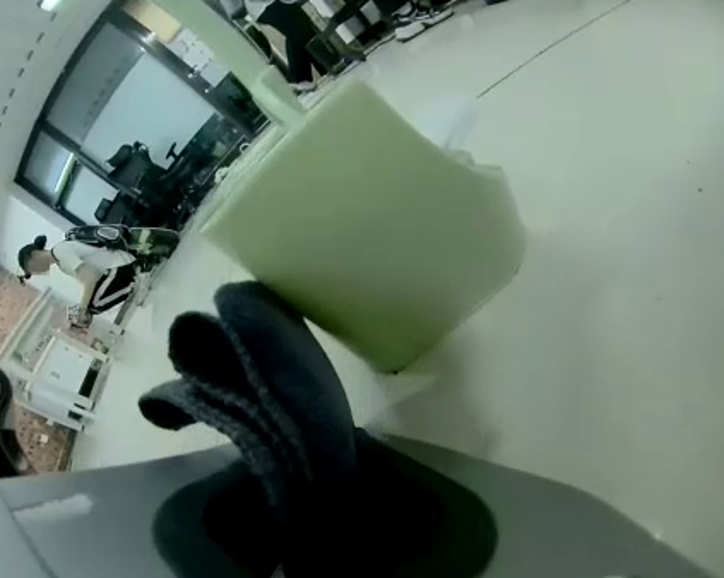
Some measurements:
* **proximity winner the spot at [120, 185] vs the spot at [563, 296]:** the spot at [563, 296]
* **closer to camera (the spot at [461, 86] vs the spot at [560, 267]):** the spot at [560, 267]
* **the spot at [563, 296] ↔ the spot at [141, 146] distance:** 371 cm
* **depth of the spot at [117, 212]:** 234 cm
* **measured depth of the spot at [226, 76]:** 230 cm
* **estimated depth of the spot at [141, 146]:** 216 cm
